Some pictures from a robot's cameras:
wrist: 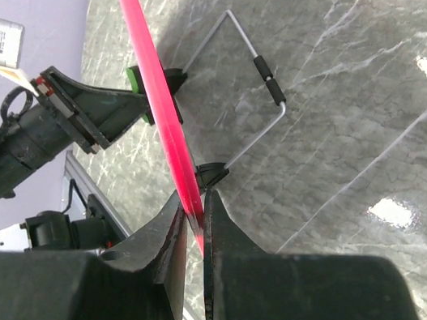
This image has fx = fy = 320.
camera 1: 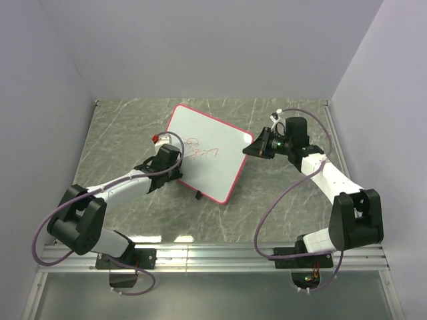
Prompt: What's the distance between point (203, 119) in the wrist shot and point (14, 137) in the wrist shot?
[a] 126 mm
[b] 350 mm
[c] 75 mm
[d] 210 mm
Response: [d] 210 mm

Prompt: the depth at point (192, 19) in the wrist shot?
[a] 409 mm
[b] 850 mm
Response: [a] 409 mm

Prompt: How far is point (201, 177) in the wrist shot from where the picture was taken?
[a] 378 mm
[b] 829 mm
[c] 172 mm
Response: [a] 378 mm

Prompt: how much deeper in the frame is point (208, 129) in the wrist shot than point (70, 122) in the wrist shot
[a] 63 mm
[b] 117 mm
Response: [a] 63 mm

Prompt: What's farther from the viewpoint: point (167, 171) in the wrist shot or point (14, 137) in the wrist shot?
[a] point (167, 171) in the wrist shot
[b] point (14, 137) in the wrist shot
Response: [a] point (167, 171) in the wrist shot

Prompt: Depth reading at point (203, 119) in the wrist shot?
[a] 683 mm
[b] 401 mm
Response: [b] 401 mm

